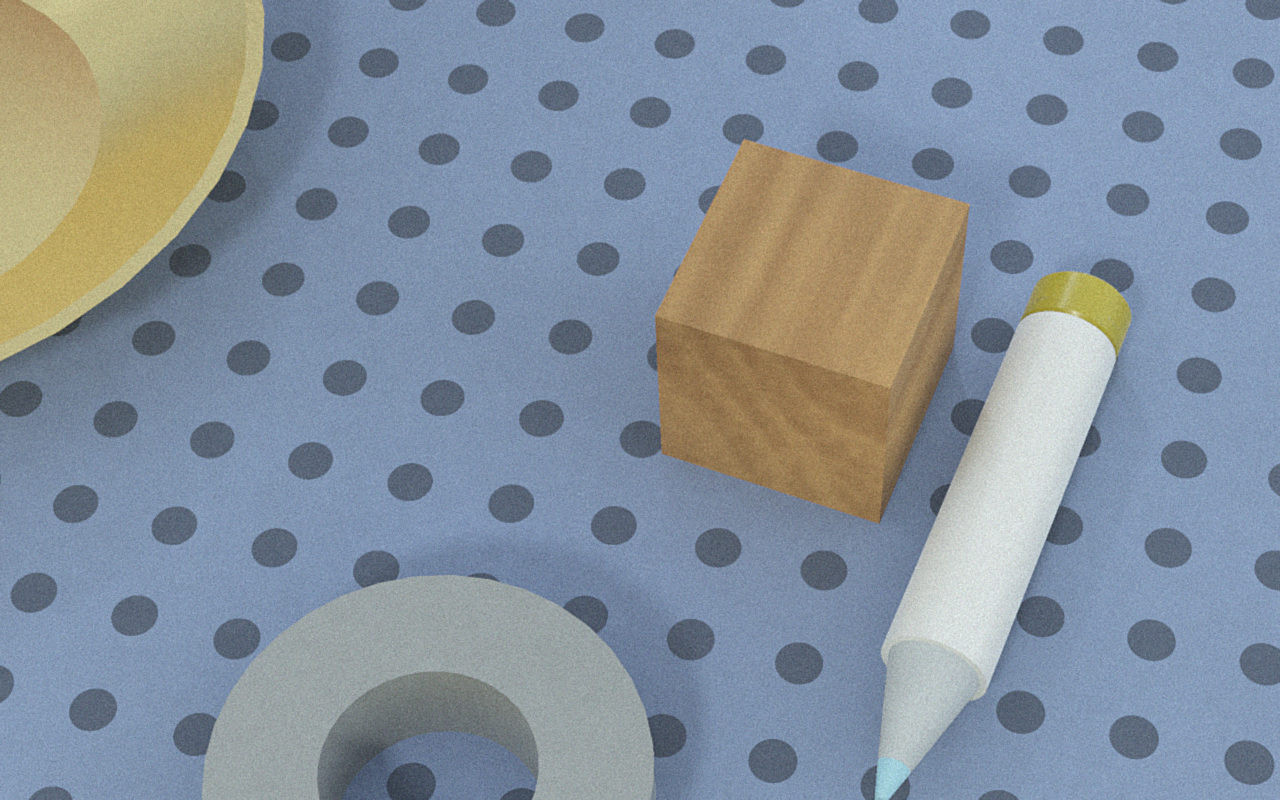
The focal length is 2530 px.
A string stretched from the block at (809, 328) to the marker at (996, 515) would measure 4.1 centimetres.
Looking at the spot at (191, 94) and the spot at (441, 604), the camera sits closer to the spot at (441, 604).
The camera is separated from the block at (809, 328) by 38.3 centimetres.
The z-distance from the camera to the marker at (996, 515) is 38.7 centimetres.
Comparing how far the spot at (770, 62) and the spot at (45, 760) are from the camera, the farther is the spot at (770, 62).
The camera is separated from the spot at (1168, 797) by 37.8 centimetres.
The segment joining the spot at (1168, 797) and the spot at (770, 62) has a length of 15.9 centimetres.
